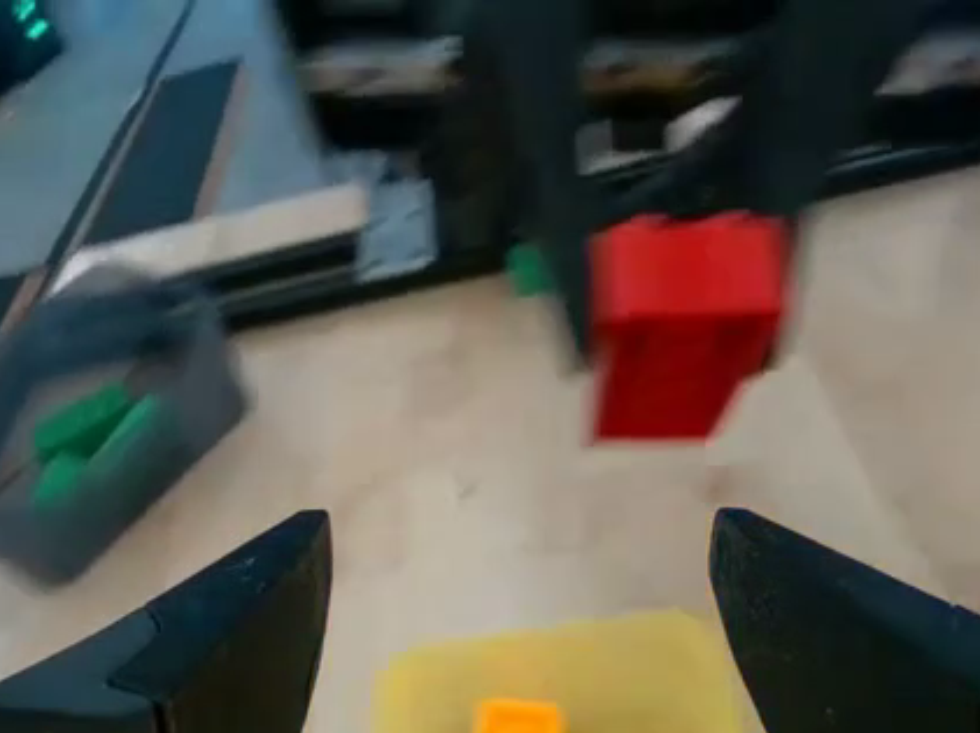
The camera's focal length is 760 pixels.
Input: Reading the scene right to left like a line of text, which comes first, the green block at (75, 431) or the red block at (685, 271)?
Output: the red block
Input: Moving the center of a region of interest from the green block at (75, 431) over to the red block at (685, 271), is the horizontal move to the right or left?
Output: right
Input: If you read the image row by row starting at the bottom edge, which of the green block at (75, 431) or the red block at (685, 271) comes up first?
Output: the green block
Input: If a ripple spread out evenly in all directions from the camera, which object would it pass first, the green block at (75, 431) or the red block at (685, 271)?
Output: the red block
